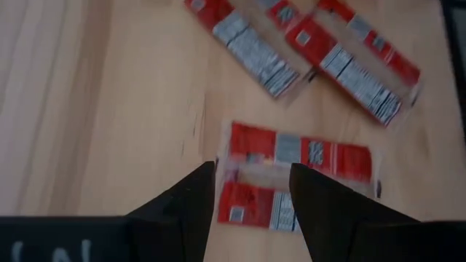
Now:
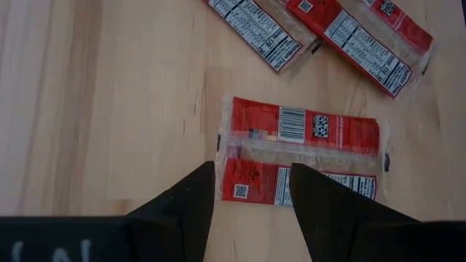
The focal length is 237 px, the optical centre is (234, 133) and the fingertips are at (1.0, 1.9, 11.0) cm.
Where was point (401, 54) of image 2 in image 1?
[392, 86]
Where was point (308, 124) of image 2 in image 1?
[304, 149]
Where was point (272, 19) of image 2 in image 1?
[271, 48]
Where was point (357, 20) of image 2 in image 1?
[350, 53]
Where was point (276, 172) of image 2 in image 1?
[271, 196]
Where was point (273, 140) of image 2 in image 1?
[269, 164]
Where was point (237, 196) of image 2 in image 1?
[232, 219]
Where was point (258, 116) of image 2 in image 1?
[255, 141]
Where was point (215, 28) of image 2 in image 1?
[216, 54]
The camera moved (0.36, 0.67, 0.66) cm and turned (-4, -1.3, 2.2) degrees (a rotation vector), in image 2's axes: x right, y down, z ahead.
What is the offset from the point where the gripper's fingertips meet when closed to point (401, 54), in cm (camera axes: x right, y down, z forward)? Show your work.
Same point in image 1: (392, 86)
Lens distortion: small
Without the rotation = (392, 86) rotated by (4, 1.3, -2.2) degrees = (400, 61)
Disparity in y = 61 - 54 = 7 px, too small to triangulate
Depth by eye ≈ 26.5 cm
Right of the camera ≈ 19.0 cm
Down from the camera ≈ -8.9 cm
From the fingertips = (right, down, depth) - fingertips = (19.0, -8.9, 26.5) - (1.0, 1.9, 11.0) = (18.0, -10.8, 15.5) cm
Would the fingertips close on that exact spot? no
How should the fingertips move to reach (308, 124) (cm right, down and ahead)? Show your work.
Same point in image 1: (304, 149)
Lens distortion: small
Without the rotation = (304, 149) rotated by (4, 1.3, -2.2) degrees = (310, 130)
Disparity in y = 130 - 124 = 6 px, too small to triangulate
Depth by eye ≈ 23.9 cm
Right of the camera = (x - centre x) · depth / focal length = (308 - 234) · 23.9 / 237 = 7.5 cm
Down from the camera = (y - centre y) · depth / focal length = (124 - 133) · 23.9 / 237 = -0.9 cm
From the fingertips = (right, down, depth) - fingertips = (7.5, -0.9, 23.9) - (1.0, 1.9, 11.0) = (6.5, -2.8, 12.9) cm
Would the fingertips close on that exact spot? no
